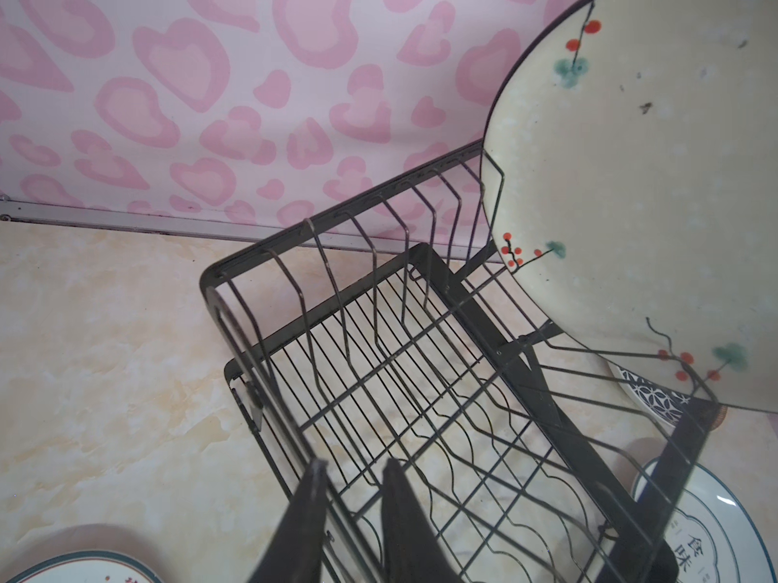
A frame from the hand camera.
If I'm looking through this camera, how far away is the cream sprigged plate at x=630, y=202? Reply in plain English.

It's roughly 17.5 cm from the lens.

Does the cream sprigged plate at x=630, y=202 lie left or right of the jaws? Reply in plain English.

Right, no doubt.

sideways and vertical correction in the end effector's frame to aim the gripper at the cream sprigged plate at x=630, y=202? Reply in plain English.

Shift 14.9 cm to the right and 4.9 cm up.

